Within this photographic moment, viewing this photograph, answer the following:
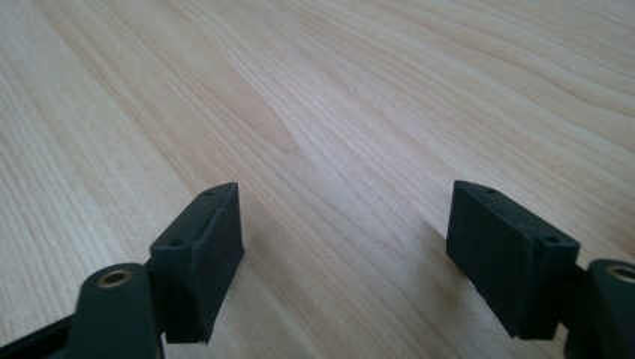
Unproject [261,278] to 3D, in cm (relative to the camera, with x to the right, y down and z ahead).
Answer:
(-1.7, 3.1, 10.1)

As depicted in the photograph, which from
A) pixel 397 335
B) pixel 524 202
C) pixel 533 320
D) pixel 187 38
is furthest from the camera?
pixel 187 38

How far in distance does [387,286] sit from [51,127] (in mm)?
143

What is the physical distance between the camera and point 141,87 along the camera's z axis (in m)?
0.142

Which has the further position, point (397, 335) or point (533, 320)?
point (397, 335)

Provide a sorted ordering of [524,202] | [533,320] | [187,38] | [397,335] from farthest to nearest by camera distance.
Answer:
[187,38] → [524,202] → [397,335] → [533,320]

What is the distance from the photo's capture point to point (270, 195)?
0.115 metres

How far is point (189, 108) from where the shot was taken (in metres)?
0.136

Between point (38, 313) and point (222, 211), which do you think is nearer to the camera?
point (222, 211)

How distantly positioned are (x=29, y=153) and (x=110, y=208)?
1.80 inches

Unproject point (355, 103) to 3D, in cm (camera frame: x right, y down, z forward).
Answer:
(1.6, -3.2, 13.7)

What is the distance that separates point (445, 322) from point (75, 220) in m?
0.124

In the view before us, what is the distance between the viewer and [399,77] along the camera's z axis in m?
0.145

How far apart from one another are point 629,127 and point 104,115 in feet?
0.700

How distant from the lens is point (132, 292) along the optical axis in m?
0.056

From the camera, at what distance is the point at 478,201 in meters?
0.076

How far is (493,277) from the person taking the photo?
0.072 meters

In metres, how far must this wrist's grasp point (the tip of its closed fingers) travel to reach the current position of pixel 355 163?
0.016

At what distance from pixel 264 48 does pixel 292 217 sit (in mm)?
89

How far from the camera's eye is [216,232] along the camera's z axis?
0.071 meters

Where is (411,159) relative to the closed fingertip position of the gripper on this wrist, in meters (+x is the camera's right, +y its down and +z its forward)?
(0.027, -0.014, 0.010)

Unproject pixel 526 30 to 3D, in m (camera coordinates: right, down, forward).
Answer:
(0.104, -0.074, 0.161)

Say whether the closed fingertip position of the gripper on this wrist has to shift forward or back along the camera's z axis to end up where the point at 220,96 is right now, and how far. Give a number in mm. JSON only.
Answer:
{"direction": "forward", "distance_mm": 27}

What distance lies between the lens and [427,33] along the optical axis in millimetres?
160

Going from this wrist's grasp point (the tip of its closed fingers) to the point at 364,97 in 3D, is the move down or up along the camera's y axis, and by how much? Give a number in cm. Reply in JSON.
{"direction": "up", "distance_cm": 4.1}

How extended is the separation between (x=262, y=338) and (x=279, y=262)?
0.022 metres

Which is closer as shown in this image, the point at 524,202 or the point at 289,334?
the point at 289,334
